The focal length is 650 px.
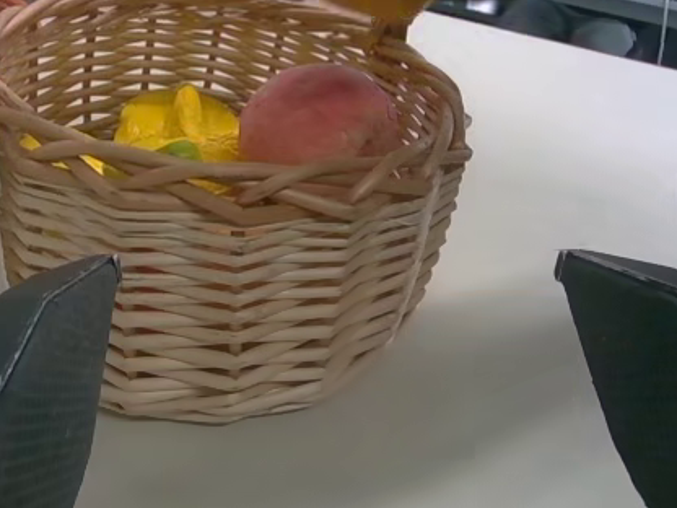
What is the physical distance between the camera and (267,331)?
19.7 centimetres

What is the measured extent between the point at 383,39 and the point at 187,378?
0.18m

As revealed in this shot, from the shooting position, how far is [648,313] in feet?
0.27

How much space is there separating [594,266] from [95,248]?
0.13 m

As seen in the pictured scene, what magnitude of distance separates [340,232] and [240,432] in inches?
3.53

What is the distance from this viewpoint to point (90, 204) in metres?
0.17

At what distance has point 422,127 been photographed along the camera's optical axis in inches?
11.27

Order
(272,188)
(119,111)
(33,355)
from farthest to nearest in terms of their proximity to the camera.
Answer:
(119,111) → (272,188) → (33,355)

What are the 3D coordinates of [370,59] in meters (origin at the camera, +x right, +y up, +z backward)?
(0.015, 0.092, -0.303)

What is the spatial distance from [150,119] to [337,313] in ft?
0.46

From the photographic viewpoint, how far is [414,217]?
20.5 cm

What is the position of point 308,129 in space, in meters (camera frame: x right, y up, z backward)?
(-0.011, 0.043, -0.223)

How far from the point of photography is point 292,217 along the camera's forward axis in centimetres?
17.7

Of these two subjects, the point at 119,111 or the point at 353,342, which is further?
the point at 119,111

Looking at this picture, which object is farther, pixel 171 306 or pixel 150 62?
pixel 150 62

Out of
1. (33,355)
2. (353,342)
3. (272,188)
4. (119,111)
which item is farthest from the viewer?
(119,111)

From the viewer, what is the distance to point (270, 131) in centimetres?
22.9

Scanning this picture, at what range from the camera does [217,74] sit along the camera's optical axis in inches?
13.22

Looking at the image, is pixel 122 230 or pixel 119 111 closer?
pixel 122 230

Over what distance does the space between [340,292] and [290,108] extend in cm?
7.2

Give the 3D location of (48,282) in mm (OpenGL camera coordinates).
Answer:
(-36, -4, -77)

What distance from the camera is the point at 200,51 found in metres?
0.33
